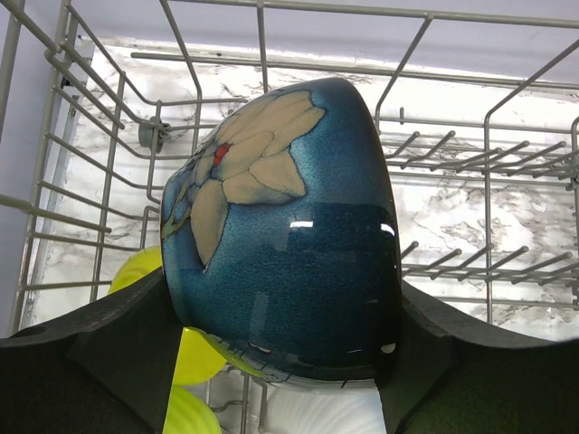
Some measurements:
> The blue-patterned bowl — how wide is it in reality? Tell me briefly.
Best guess: 7.4 centimeters.
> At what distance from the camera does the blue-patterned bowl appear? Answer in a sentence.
I'd say 9.5 centimeters.
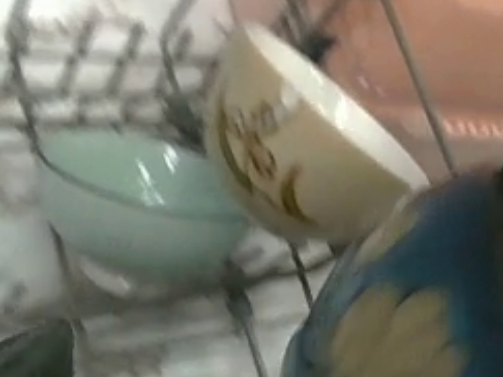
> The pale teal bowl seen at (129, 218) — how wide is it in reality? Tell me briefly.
Best guess: 9.1 centimeters.
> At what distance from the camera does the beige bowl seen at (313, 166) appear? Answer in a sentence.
I'd say 34.5 centimeters.
